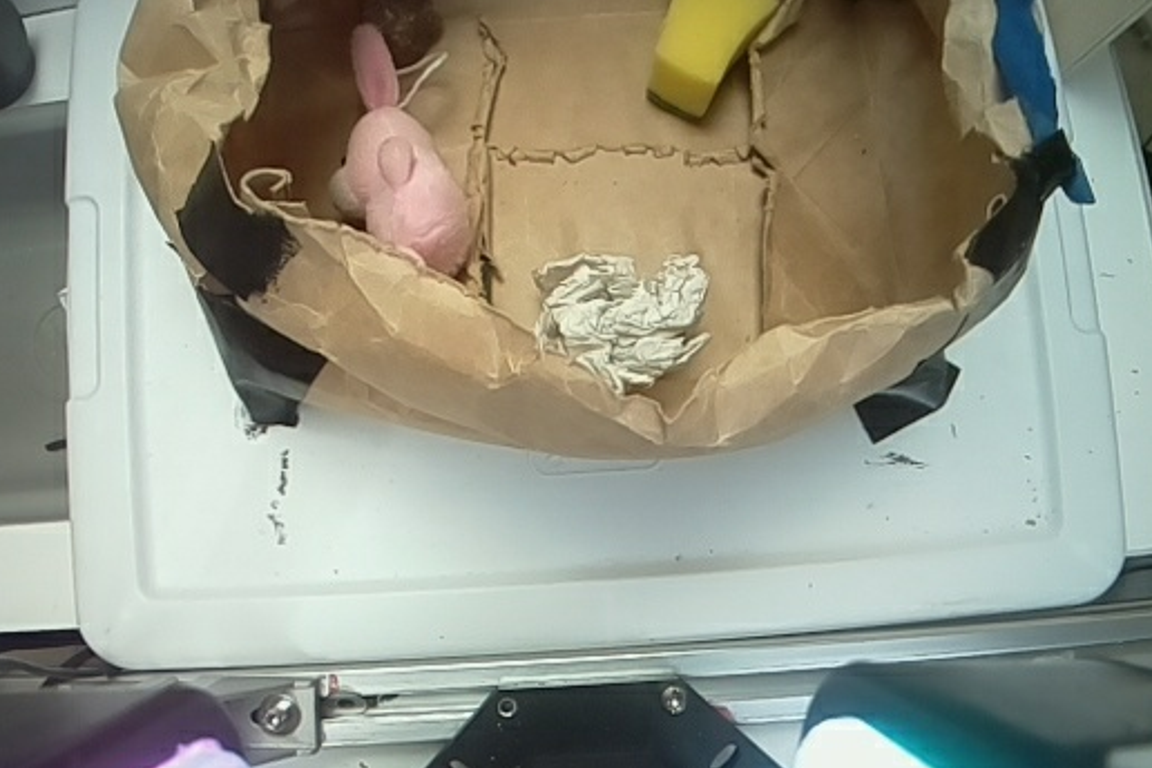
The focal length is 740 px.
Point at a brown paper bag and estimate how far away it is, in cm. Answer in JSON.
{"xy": [840, 177], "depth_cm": 28.2}
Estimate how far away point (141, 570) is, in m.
0.28
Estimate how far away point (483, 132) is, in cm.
28.4
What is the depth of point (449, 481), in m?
0.28
